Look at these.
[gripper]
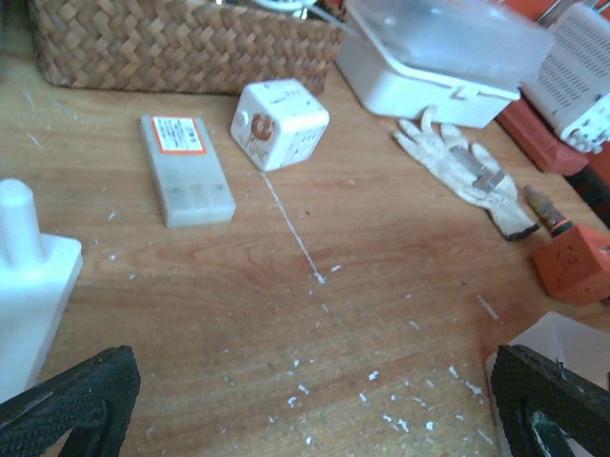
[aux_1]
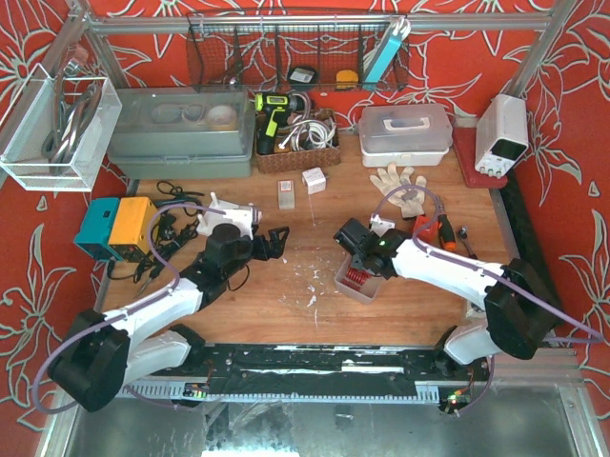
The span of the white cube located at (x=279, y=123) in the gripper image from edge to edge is 8 cm.
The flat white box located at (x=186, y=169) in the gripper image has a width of 5 cm.
